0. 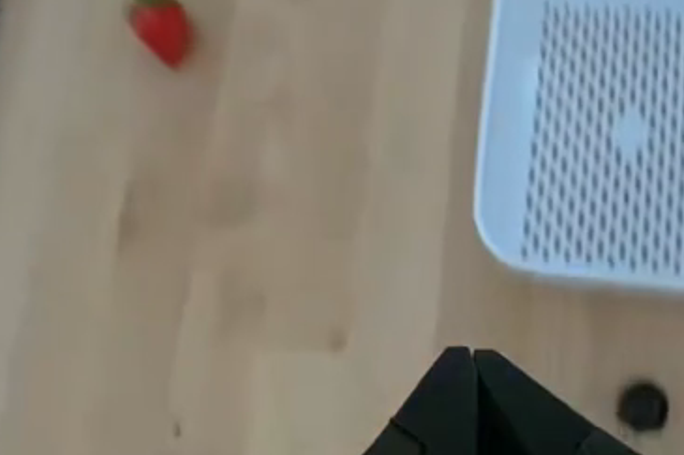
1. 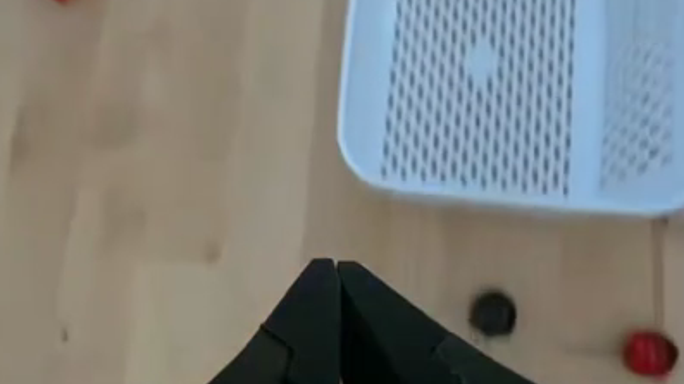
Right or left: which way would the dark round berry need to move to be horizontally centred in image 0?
left
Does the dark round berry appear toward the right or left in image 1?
right
